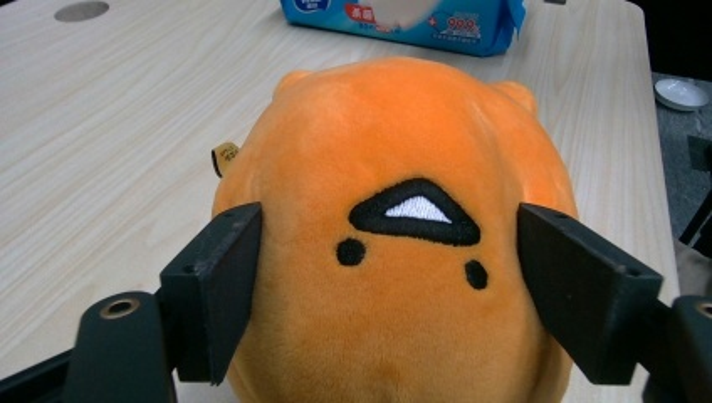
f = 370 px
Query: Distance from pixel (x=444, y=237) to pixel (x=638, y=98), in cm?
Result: About 28.3 cm
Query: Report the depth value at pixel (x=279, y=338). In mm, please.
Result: About 81 mm
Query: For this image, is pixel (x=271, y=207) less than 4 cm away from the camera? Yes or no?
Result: No
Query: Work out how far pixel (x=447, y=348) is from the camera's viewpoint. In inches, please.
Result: About 3.0 in
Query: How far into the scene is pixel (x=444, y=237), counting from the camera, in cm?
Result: About 8.3 cm
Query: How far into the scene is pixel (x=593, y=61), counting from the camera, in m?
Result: About 0.305 m
